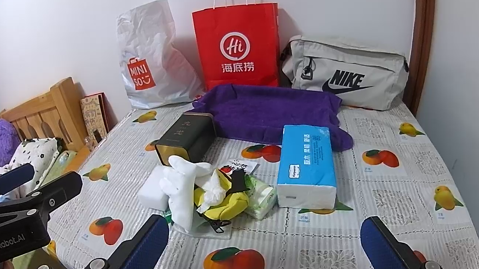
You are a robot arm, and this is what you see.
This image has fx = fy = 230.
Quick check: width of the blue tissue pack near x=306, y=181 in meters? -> ~0.08 meters
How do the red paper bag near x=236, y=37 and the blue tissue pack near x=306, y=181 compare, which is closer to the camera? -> the blue tissue pack
